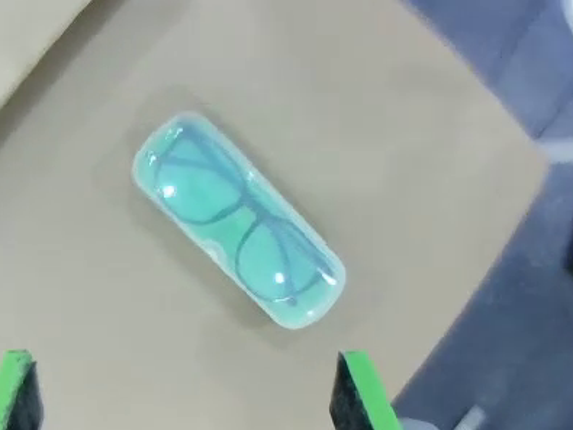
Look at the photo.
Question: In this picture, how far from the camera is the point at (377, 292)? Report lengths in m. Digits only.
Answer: 0.386

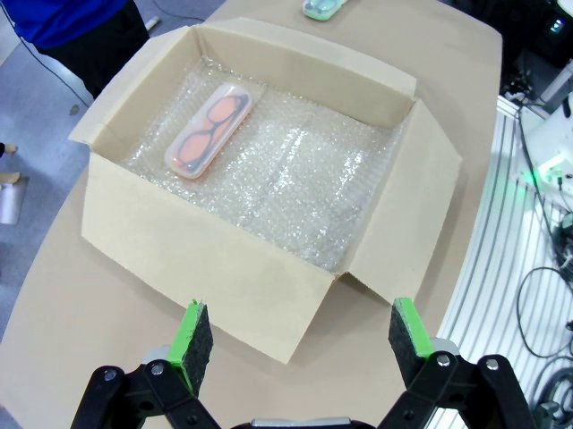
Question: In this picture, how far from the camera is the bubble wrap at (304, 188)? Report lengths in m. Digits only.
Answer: 0.438

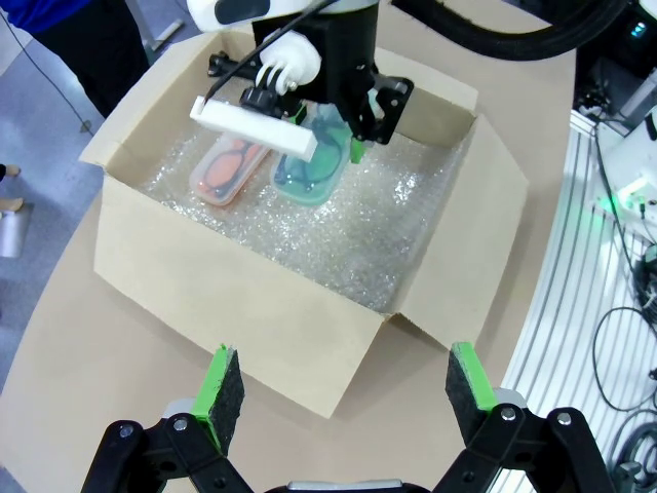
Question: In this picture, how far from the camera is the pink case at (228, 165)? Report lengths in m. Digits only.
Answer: 0.435

